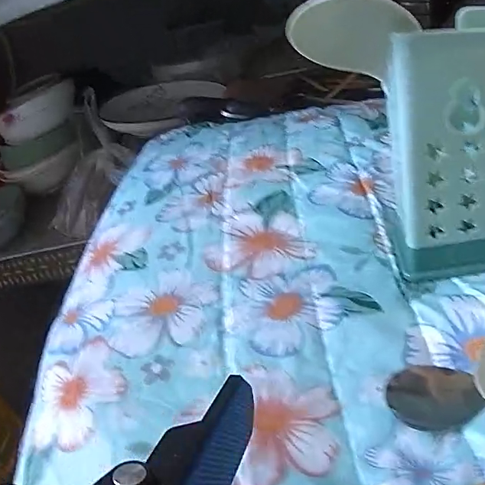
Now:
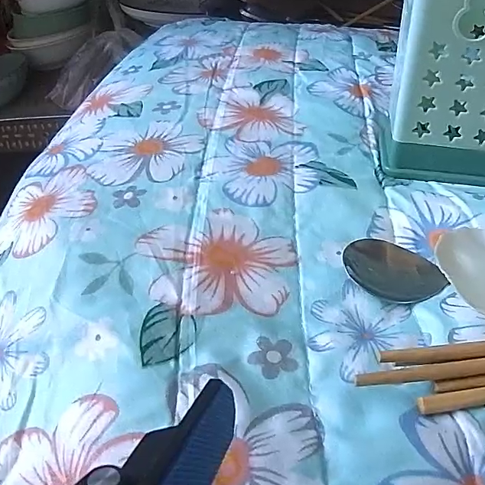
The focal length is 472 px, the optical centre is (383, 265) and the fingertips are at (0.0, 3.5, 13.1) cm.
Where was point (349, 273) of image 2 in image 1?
[395, 414]
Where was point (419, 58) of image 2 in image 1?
[417, 162]
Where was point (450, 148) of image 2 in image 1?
[468, 242]
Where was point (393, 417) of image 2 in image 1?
out of view
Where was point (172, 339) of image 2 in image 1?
out of view
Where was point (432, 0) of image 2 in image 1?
[417, 100]
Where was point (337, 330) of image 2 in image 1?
[394, 475]
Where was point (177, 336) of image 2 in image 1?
out of view
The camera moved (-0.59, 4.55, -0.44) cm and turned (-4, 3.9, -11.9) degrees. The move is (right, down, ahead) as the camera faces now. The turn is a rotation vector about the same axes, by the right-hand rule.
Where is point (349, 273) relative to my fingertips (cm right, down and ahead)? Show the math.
In image 1: (395, 414)
Lens distortion: small
With the camera's turn undone = (395, 414) rotated by (4, -3.9, 11.9) degrees = (336, 375)
Shift in y = 375 - 273 = 102 px
Pixels from centre = 375 - 265 = 110 px
Depth = (focal length * move down - pixels from centre * move ahead) / shift = (472 * 4.55 - 110 * (-0.44)) / 102 = (2147.6 - (-48.4)) / 102 = 2196 / 102 = 21.5 cm
Right of the camera = (x - centre x) * depth / focal length = (349 - 383) * 21.5 / 472 = -1.5 cm
Down from the camera = (y - centre y) * depth / focal length = (273 - 265) * 21.5 / 472 = 0.4 cm
Offset = (right, down, depth) - fingertips = (-1.5, 0.4, 21.5) - (0.0, 3.5, 13.1) = (-1.5, -3.1, 8.4) cm
Between the fingers? no
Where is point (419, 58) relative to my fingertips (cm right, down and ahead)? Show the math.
In image 1: (417, 162)
Lens distortion: too large to triangulate
Estimated depth: about 23.0 cm
Right of the camera: about 1.9 cm
Down from the camera: about -10.9 cm
Offset = (right, down, depth) - fingertips = (1.9, -10.9, 23.0) - (0.0, 3.5, 13.1) = (1.9, -14.4, 9.9) cm
Between the fingers? no
